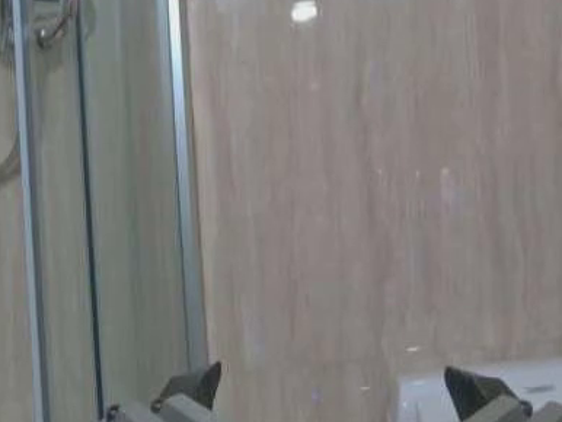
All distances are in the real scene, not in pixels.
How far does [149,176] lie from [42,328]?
0.371m

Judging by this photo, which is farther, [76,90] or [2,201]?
[2,201]

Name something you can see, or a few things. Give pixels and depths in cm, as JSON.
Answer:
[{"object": "shower door", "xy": [86, 166], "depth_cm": 56.7}]

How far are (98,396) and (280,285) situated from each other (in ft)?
1.405

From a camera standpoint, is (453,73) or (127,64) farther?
(453,73)

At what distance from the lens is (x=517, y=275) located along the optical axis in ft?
2.869

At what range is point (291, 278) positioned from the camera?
2.958ft

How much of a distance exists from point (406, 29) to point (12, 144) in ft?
2.648

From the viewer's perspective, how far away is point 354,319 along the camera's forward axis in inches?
34.84

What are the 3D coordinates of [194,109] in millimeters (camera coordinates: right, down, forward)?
(-175, -150, 955)

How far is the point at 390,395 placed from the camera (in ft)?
2.849

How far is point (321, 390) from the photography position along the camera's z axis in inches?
34.40

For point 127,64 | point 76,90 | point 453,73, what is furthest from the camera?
point 453,73

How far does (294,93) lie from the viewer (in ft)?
3.084

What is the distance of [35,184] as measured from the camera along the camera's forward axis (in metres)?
0.510

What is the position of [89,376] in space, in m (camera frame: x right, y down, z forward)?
(-0.207, 0.134, 0.515)

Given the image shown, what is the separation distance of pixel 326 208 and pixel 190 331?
309mm

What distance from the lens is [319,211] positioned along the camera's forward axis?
911 mm
